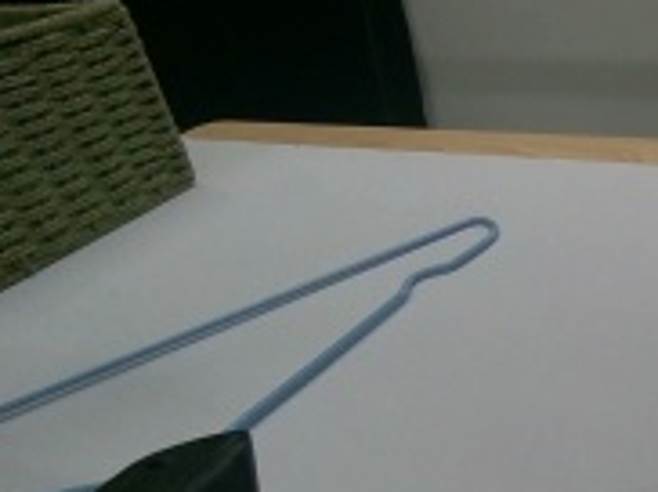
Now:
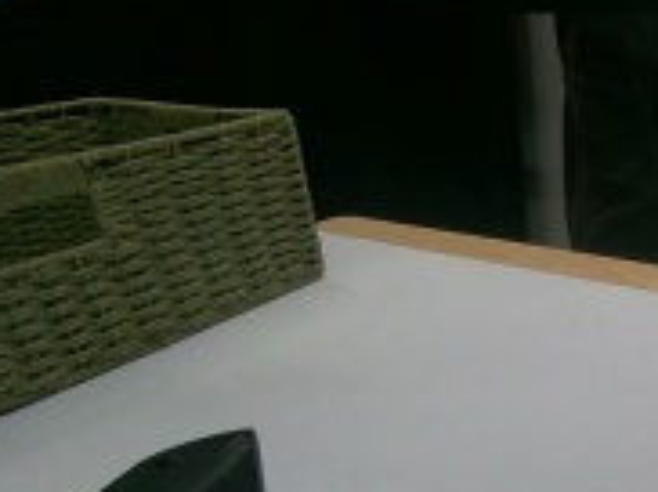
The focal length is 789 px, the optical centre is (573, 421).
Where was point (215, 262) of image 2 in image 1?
[68, 177]
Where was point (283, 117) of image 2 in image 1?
[115, 7]
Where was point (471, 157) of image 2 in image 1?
[350, 49]
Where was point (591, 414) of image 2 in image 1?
[489, 286]
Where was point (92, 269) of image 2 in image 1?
out of view
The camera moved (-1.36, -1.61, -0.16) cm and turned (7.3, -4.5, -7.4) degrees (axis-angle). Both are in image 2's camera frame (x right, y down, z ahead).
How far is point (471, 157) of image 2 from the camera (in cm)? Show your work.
In image 1: (350, 49)
Lens distortion: small
Without the rotation = (350, 49) rotated by (-7.3, 4.5, 7.4) degrees = (465, 151)
Shift in x = 465 − 471 = -6 px, too small to triangulate
Depth by eye ≈ 165.1 cm
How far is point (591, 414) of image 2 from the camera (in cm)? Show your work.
In image 1: (489, 286)
Lens distortion: small
Without the rotation = (489, 286) rotated by (-7.3, 4.5, 7.4) degrees = (563, 382)
Shift in y = 382 − 414 = -32 px
Pixels from centre = 382 − 421 = -39 px
Depth = (focal length × move down − pixels from centre × move ahead) ÷ shift = (789 × (-1.61) − (-39) × (-0.16)) ÷ (-32) = (-1270.29 − 6.24) ÷ (-32) = -1276.53 ÷ (-32) = 39.9 cm
